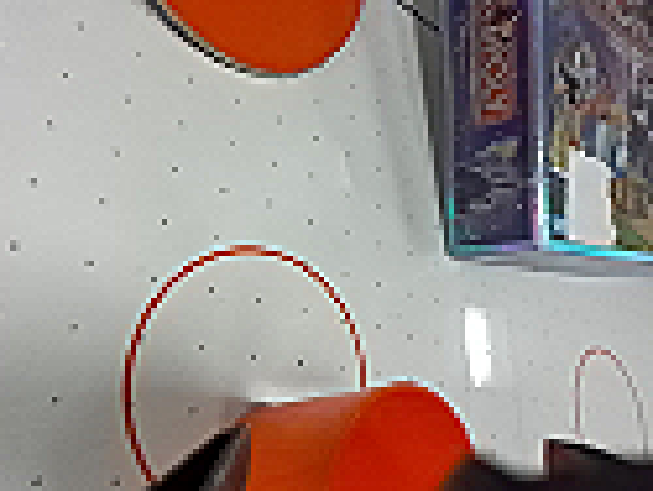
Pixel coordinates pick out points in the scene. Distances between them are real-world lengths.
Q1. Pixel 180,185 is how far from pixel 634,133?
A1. Roughly 32.1 centimetres.

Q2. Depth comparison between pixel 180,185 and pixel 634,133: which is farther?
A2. Pixel 634,133.

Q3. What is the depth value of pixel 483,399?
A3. Roughly 29.0 centimetres.

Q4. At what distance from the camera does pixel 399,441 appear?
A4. Roughly 17.7 centimetres.

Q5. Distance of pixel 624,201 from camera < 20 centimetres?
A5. No.

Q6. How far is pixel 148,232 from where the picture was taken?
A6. Roughly 19.0 centimetres.

